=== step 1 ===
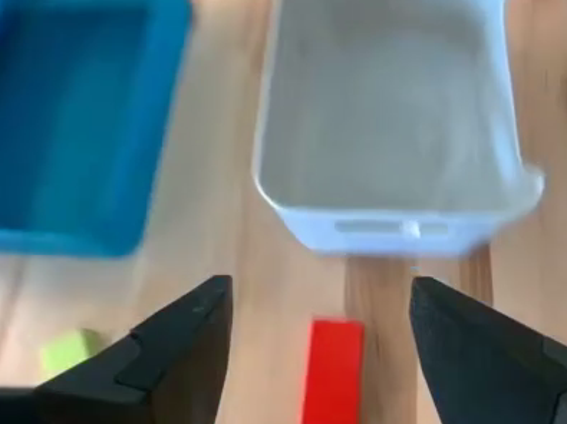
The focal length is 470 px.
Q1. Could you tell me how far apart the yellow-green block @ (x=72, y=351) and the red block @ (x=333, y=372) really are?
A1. 16.1 centimeters

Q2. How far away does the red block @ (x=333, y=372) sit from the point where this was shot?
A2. 25.5 centimeters

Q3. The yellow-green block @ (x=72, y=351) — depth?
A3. 28.5 centimeters

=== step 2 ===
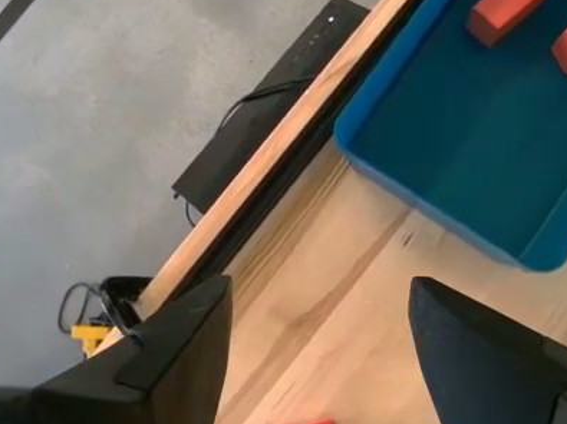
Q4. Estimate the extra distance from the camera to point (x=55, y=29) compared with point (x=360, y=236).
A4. 109.9 centimeters

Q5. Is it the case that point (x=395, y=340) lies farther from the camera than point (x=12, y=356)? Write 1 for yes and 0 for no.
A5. 0

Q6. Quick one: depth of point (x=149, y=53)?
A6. 142.3 centimeters

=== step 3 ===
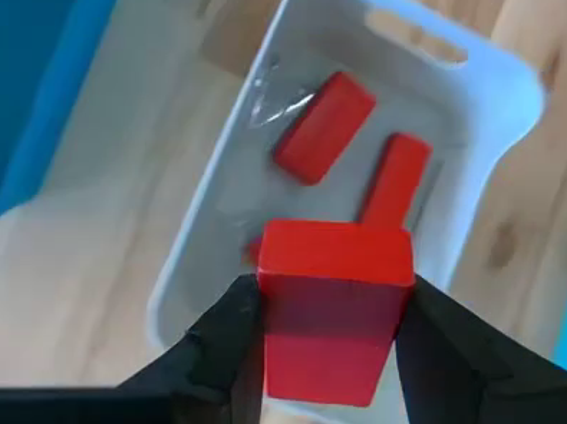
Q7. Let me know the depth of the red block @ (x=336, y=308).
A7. 9.7 centimeters

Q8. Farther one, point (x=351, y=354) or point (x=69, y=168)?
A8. point (x=69, y=168)

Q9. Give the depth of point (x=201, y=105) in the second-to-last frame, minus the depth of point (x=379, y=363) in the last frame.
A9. 125.7 centimeters

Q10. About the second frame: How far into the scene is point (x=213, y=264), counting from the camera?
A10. 39.4 centimeters

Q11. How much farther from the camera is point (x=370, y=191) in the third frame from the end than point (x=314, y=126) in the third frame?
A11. 4.8 centimeters

